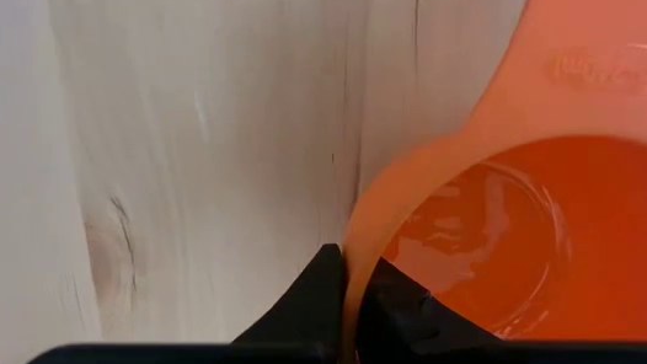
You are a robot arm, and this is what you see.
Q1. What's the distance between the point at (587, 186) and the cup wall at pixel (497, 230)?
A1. 2.9 cm

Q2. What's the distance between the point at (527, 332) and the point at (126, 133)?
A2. 14.4 cm

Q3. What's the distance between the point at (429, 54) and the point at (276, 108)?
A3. 5.1 cm

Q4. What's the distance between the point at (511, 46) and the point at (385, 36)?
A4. 3.9 cm

